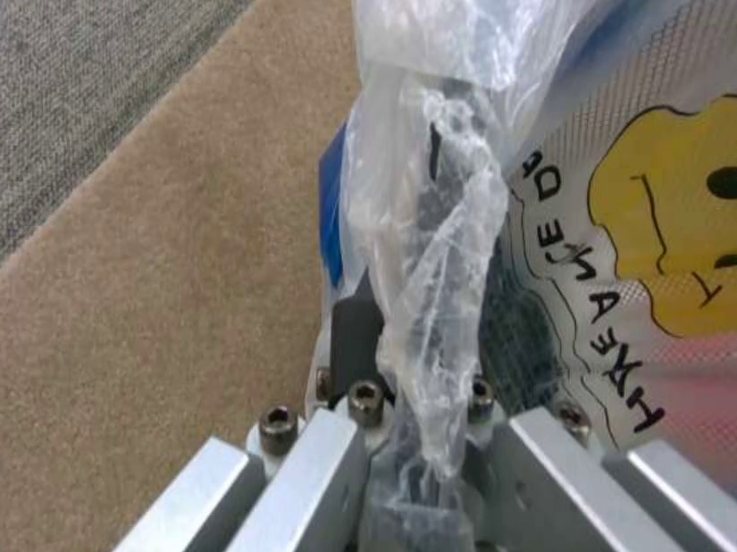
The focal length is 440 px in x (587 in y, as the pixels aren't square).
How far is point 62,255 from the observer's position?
0.336 metres

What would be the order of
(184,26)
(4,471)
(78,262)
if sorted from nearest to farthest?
(4,471) → (78,262) → (184,26)

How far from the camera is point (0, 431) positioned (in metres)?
0.285

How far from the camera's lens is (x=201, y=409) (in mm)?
325

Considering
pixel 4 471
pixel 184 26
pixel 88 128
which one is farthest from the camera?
pixel 184 26

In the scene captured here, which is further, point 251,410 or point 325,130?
point 325,130

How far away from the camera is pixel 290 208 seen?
16.01 inches

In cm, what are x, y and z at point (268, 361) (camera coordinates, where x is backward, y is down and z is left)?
(-35.3, 5.2, 8.2)

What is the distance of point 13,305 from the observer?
31.4cm

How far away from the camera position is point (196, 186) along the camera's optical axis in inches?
15.28

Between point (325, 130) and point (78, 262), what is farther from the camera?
point (325, 130)

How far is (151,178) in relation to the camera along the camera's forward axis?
379 mm

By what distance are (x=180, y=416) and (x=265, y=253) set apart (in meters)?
0.125

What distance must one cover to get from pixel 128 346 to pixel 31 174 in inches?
5.84

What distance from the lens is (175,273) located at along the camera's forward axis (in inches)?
14.02

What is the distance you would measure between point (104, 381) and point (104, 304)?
48 millimetres

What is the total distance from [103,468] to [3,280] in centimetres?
13.7

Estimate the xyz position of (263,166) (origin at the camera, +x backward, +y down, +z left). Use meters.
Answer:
(-0.414, -0.078, 0.101)

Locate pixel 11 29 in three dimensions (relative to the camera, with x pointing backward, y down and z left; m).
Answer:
(-0.398, -0.175, 0.338)

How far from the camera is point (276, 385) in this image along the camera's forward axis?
34.8 cm

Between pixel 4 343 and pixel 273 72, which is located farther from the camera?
pixel 273 72

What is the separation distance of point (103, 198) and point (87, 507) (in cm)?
18.8

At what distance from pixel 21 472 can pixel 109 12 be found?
34.0 centimetres
